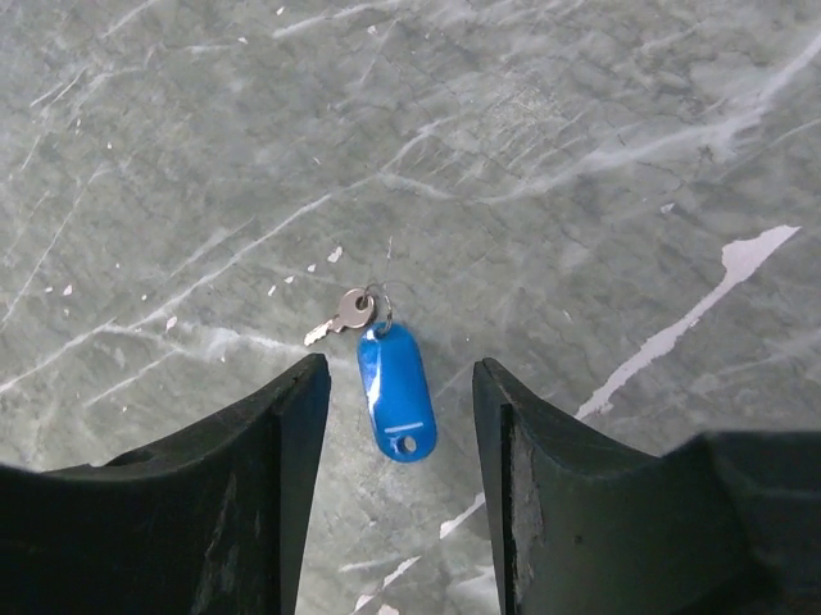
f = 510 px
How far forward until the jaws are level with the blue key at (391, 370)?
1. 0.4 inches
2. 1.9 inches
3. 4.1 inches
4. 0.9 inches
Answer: 1
